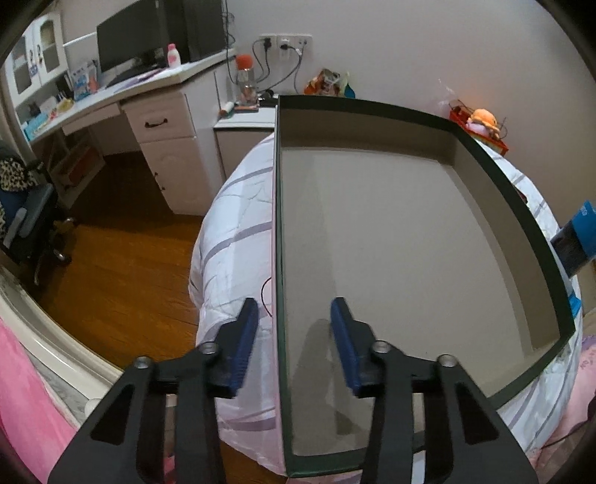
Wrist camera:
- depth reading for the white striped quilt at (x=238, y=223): 17 cm
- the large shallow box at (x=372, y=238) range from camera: 17 cm
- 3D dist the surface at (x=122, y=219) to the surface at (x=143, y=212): 16 cm
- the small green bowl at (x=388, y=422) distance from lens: no small green bowl in view
